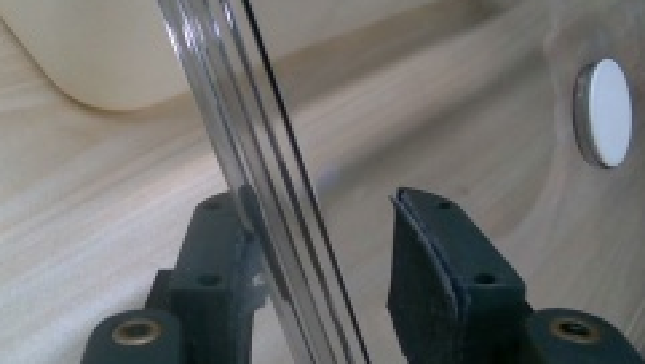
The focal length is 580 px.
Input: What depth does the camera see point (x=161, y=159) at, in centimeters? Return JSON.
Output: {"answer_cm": 19.7}
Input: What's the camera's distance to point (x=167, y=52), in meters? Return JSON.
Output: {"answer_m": 0.182}
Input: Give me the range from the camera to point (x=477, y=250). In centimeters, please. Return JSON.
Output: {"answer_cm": 8.2}
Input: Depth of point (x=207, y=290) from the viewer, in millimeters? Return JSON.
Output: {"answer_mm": 74}
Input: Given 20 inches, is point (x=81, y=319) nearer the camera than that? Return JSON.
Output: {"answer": true}
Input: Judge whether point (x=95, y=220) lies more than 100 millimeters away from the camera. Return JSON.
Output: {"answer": true}
